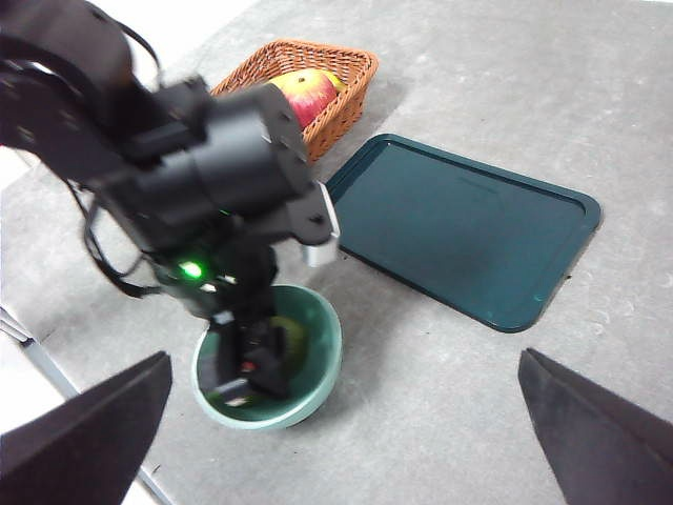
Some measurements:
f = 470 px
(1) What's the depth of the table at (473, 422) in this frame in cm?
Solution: 35.3 cm.
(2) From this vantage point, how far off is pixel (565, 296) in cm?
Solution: 39.6 cm.
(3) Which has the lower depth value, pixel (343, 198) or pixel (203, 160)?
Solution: Pixel (203, 160).
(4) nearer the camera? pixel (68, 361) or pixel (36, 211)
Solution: Pixel (68, 361).
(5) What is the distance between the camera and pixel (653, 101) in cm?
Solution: 50.7 cm.
